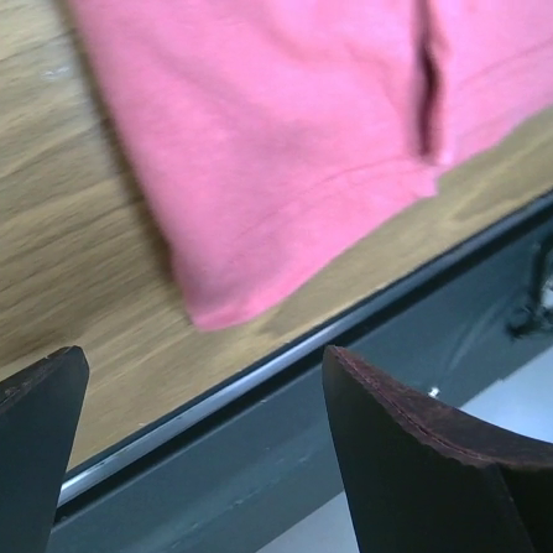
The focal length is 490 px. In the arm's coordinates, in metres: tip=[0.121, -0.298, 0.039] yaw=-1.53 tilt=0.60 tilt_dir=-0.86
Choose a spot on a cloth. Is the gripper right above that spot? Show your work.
Cloth: at (283, 124)
Going straight down, the gripper lands at: (166, 311)
Error right in the picture ≈ 0.042 m
Error up in the picture ≈ 0.060 m
Picture right, in the arm's axes = (cos(yaw), sin(yaw)) = (cos(-1.53), sin(-1.53)) = (0.041, -0.999)
Picture up, in the arm's axes = (-sin(yaw), cos(yaw)) = (0.999, 0.041)
Move = error right × picture right + error up × picture up = 0.042 × (0.041, -0.999) + 0.060 × (0.999, 0.041) = (0.062, -0.039) m
New position = tip + move = (0.121, -0.298) + (0.062, -0.039) = (0.183, -0.337) m
Length of the move = √(0.062² + (-0.039)²) = 0.073 m
Lined up (within 0.02 m)? 0.073 ≥ 0.02, so no
